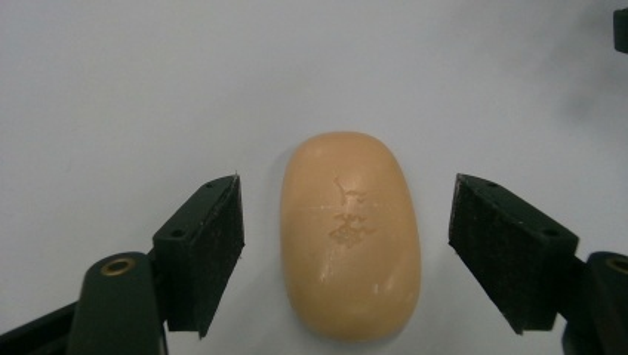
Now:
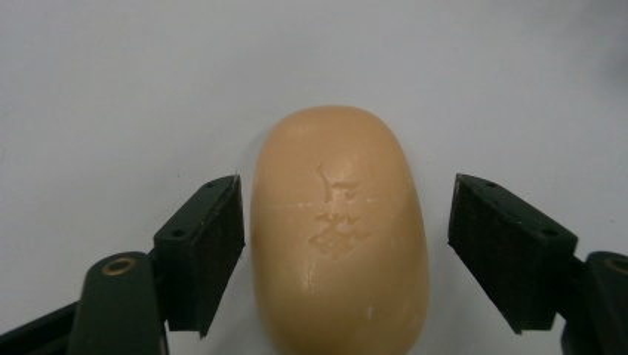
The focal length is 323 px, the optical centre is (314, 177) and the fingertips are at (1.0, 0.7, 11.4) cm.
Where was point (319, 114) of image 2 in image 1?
[334, 138]
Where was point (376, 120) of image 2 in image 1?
[380, 143]
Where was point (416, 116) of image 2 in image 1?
[412, 141]
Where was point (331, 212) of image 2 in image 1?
[345, 213]
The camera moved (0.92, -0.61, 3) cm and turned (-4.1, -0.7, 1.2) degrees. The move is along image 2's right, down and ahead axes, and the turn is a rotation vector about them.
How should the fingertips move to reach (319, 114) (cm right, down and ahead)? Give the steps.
Match in image 1: (334, 138)
Lens distortion: small
Corrected for the turn = (334, 138) rotated by (4.1, 0.7, -1.2) degrees = (337, 114)
Parallax in x = 337 - 319 = 18 px
Pixels from centre = 337 - 314 = 23 px
Depth = (focal length · move right - pixels from centre · move ahead) / parallax = (323 · 0.92 - 23 · 3) / 18 = (297.16 - 69) / 18 = 228.16 / 18 = 12.7 cm
Right of the camera = (x - centre x) · depth / focal length = (319 - 314) · 12.7 / 323 = 0.2 cm
Down from the camera = (y - centre y) · depth / focal length = (114 - 177) · 12.7 / 323 = -2.5 cm
From the fingertips = (right, down, depth) - fingertips = (0.2, -2.5, 12.7) - (1.0, 0.7, 11.4) = (-0.8, -3.2, 1.3) cm
Between the fingers? no
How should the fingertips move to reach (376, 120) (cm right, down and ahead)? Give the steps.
Match in image 1: (380, 143)
Lens distortion: small
Corrected for the turn = (380, 143) rotated by (4.1, 0.7, -1.2) degrees = (384, 118)
Parallax in x = 384 - 376 = 8 px, too small to triangulate
Depth ≈ 12.0 cm
Right of the camera = (x - centre x) · depth / focal length = (376 - 314) · 12.0 / 323 = 2.3 cm
Down from the camera = (y - centre y) · depth / focal length = (120 - 177) · 12.0 / 323 = -2.1 cm
From the fingertips = (right, down, depth) - fingertips = (2.3, -2.1, 12.0) - (1.0, 0.7, 11.4) = (1.3, -2.8, 0.6) cm
Between the fingers? no
